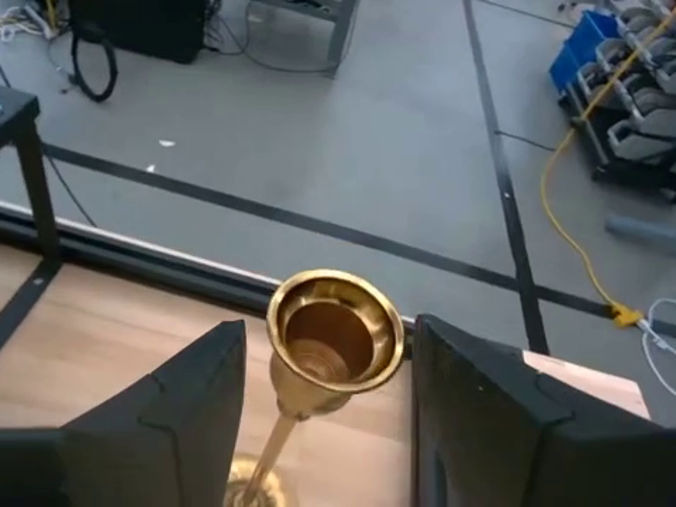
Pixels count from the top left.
### What's the distance from my viewpoint to the spot at (27, 49) in meters?
1.94 m

### How far away does the spot at (433, 27) sit from the point where this was shot in meters?
3.42 m

### Say which is more distant from the camera: the spot at (23, 311) or the spot at (214, 142).
the spot at (214, 142)

### distance from camera to the spot at (349, 151) in meters?
2.07 m

### Seen from the camera, which is farther off, the spot at (520, 230) or the spot at (152, 359)?
the spot at (520, 230)

